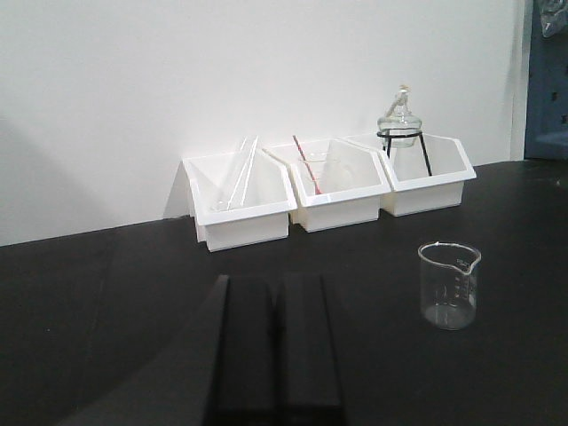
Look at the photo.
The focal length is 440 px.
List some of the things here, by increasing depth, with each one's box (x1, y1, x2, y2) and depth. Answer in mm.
clear glass beaker: [418, 241, 481, 330]; 422 mm
white plastic bin: [343, 134, 477, 217]; 736 mm
white plastic bin: [183, 150, 296, 251]; 756 mm
white plastic bin: [265, 139, 390, 232]; 819 mm

